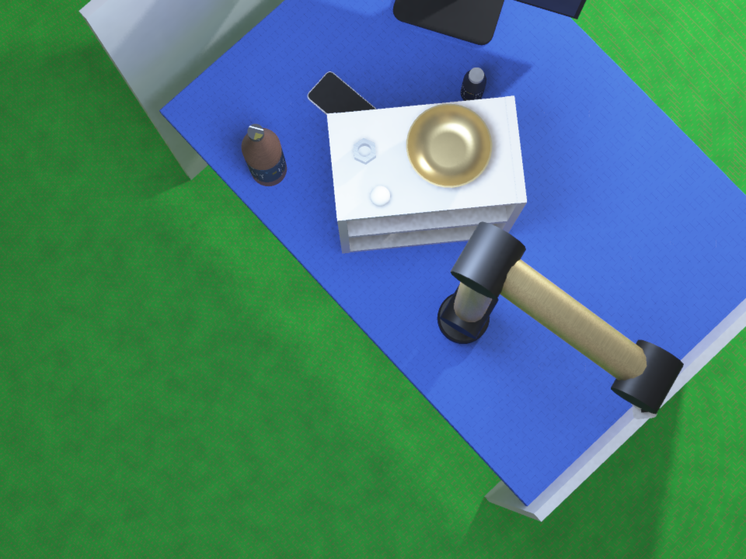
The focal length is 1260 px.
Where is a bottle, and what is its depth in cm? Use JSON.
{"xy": [473, 85], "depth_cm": 254.1}
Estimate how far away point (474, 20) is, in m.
2.660
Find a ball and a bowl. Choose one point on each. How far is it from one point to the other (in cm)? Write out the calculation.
Ball: pixel (379, 196), depth ≈ 221.0 cm
Bowl: pixel (448, 145), depth ≈ 225.5 cm
Gap across the image ≈ 15.5 cm
Depth gap = 225.5 − 221.0 = 4.5 cm
Straight-line distance = √(gap across the image² + depth gap²) = √(15.5² + 4.5²) = 16.1 cm
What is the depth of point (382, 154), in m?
2.257
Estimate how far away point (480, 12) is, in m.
2.662
